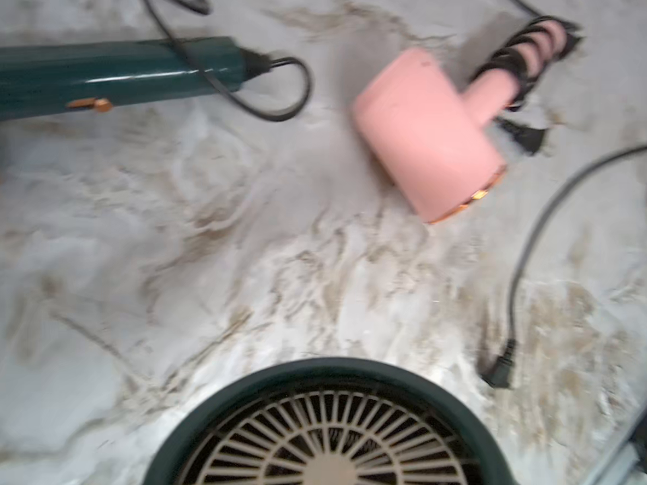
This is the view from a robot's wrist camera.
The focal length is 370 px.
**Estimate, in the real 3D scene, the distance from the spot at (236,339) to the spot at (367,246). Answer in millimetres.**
130 millimetres or so.

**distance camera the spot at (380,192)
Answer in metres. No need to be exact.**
The depth is 0.33 metres.

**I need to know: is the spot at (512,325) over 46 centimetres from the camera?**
no

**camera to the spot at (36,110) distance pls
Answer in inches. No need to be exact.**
Close to 9 inches.

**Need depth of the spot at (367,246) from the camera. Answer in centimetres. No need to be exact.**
The camera is 32 centimetres from the spot at (367,246).

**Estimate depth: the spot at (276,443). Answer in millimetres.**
Close to 76 millimetres.

